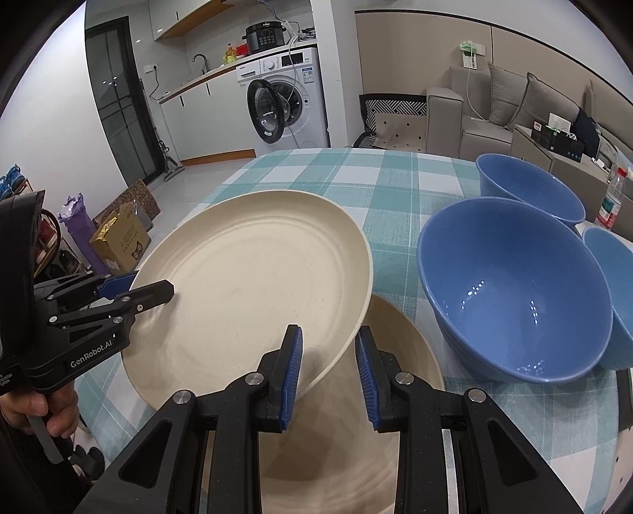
Q: Need the closer of the point at x=281, y=195 and the point at x=341, y=473 to the camera.
A: When the point at x=281, y=195 and the point at x=341, y=473 are compared by distance to the camera, the closer is the point at x=341, y=473.
Q: Which is nearest the camera out of the point at x=135, y=355 and the point at x=178, y=195?
A: Of the point at x=135, y=355 and the point at x=178, y=195, the one in front from the camera's view is the point at x=135, y=355.
Q: farther from camera: the point at x=415, y=210 than the point at x=270, y=220?
A: yes
Q: The point at x=270, y=220 from the point at x=281, y=195, distance? Round it.
A: The actual distance between the point at x=270, y=220 and the point at x=281, y=195 is close to 1 inch.
Q: depth from camera for the point at x=258, y=102
Round it.
A: The point at x=258, y=102 appears at a camera distance of 52 inches.
Q: how far away is the point at x=258, y=102 from the point at x=415, y=210
Round it.
A: From the point at x=415, y=210 to the point at x=258, y=102 it is 63 inches.
